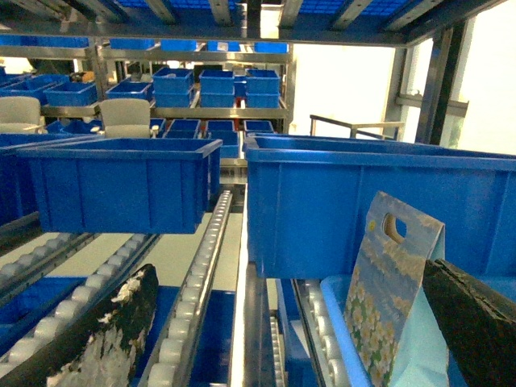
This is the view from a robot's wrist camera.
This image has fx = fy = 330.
Check whether the bag at <387, 290> lies right of the TCP. Yes or no? yes
Based on the hand-eye camera, up or down to aim at the bag at <387, 290>? down
Question for the scene: gripper goes 9.4 cm ahead in its facing direction — is the bag at <387, 290> still beyond it? Yes or no? yes
